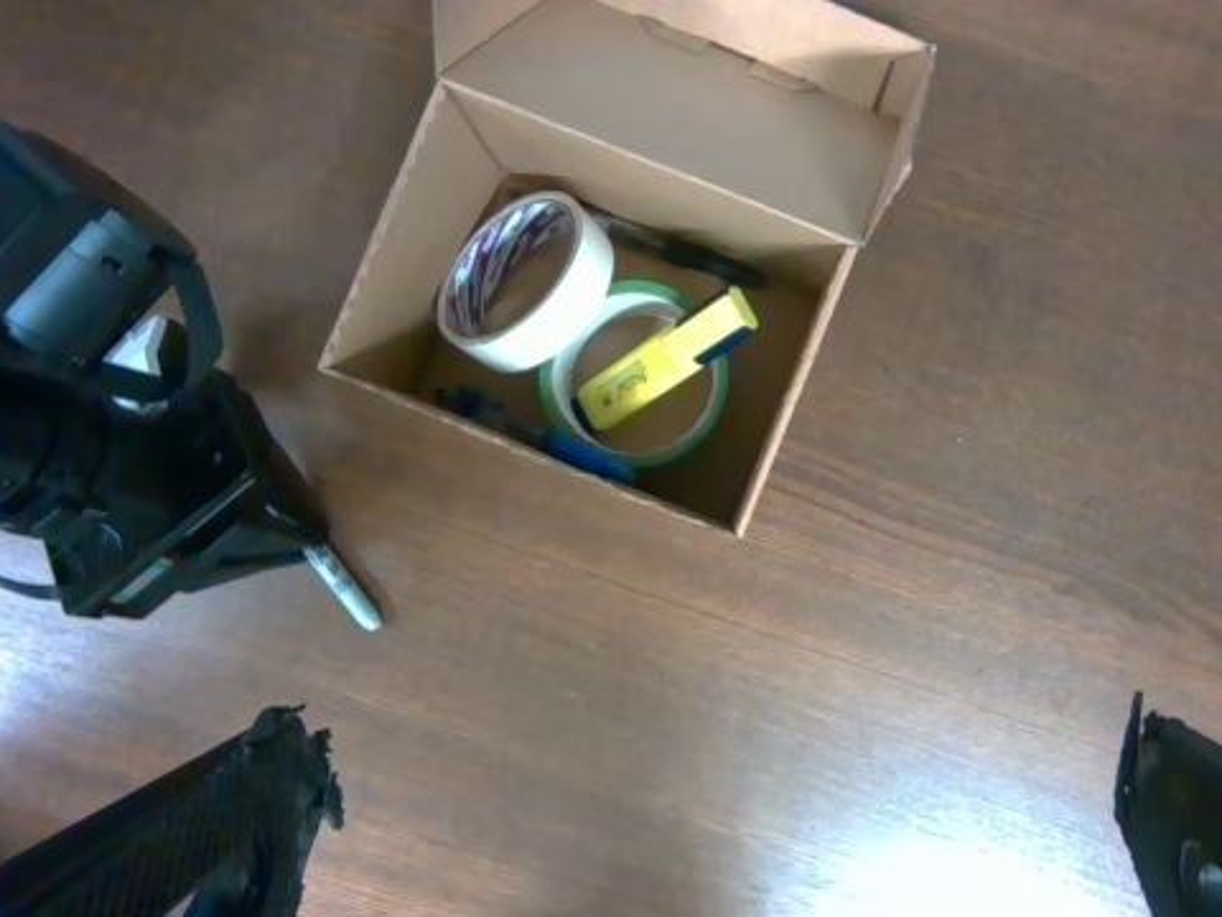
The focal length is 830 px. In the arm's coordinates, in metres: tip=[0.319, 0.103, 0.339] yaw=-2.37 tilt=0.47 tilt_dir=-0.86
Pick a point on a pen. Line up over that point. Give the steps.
Pen: pixel (347, 592)
Going straight down, the gripper lands at: (708, 549)
Offset right in the image ≈ -0.188 m
Offset up in the image ≈ -0.023 m
Image right, in the arm's axes = (cos(yaw), sin(yaw)) = (cos(-2.37), sin(-2.37)) = (-0.717, -0.697)
Image up, in the arm's axes = (-sin(yaw), cos(yaw)) = (0.697, -0.717)
Move = offset right × image right + offset up × image up = -0.188 × (-0.717, -0.697) + (-0.023) × (0.697, -0.717) = (0.119, 0.148) m
New position = tip + move = (0.319, 0.103) + (0.119, 0.148) = (0.438, 0.251) m
Distance to move = √(0.119² + 0.148²) = 0.190 m
Already lined up (within 0.02 m)? 0.190 ≥ 0.02, so no
